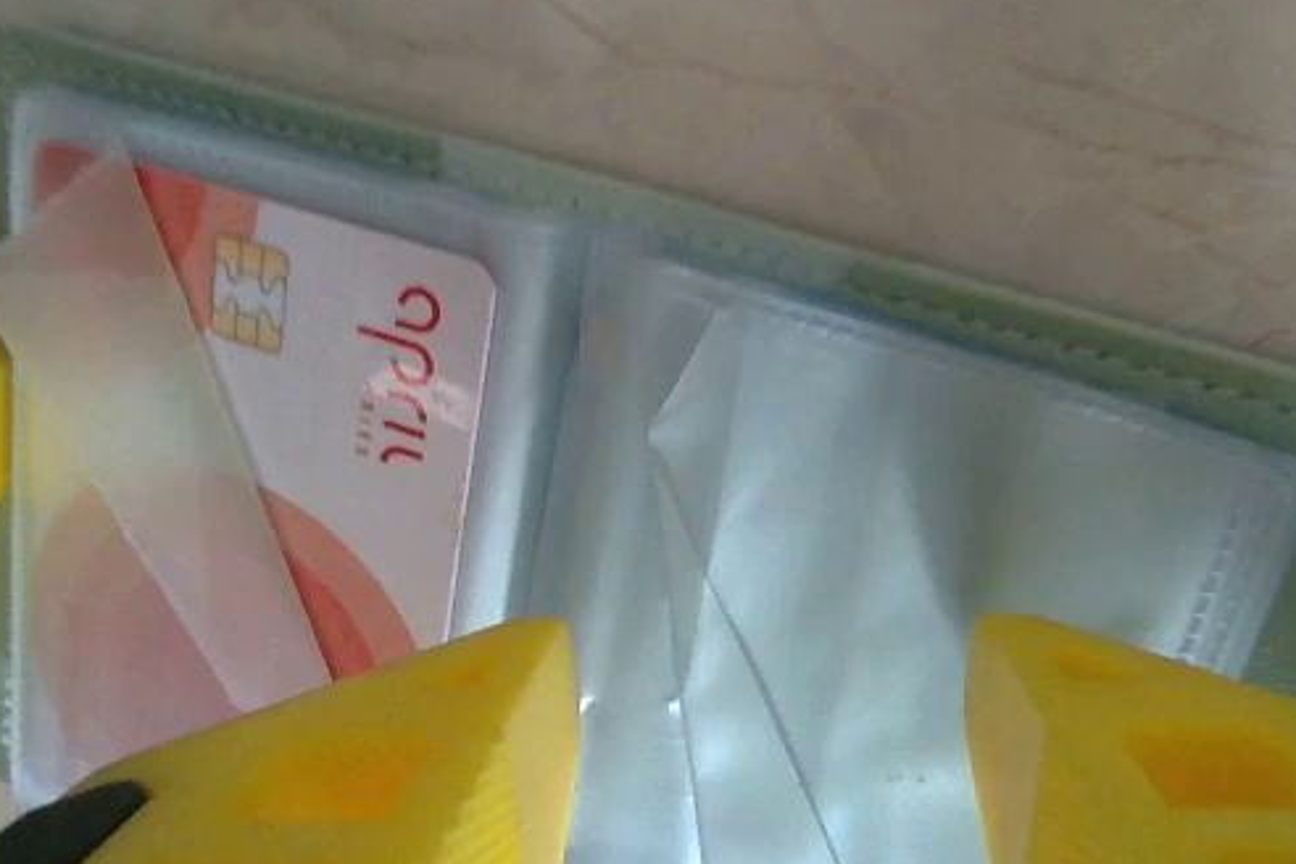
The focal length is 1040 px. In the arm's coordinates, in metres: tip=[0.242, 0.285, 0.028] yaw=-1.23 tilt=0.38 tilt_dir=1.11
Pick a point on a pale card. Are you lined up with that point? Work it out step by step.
Pale card: pixel (372, 359)
Where the gripper would land: (793, 618)
Offset right in the picture ≈ -0.043 m
Offset up in the picture ≈ 0.025 m
Picture right, in the arm's axes = (cos(yaw), sin(yaw)) = (cos(-1.23), sin(-1.23)) = (0.334, -0.942)
Picture up, in the arm's axes = (-sin(yaw), cos(yaw)) = (0.942, 0.334)
Move = offset right × picture right + offset up × picture up = -0.043 × (0.334, -0.942) + 0.025 × (0.942, 0.334) = (0.009, 0.049) m
Target = tip + move = (0.242, 0.285) + (0.009, 0.049) = (0.251, 0.334) m
Length of the move = √(0.009² + 0.049²) = 0.050 m
Lined up (within 0.02 m)? 0.050 ≥ 0.02, so no
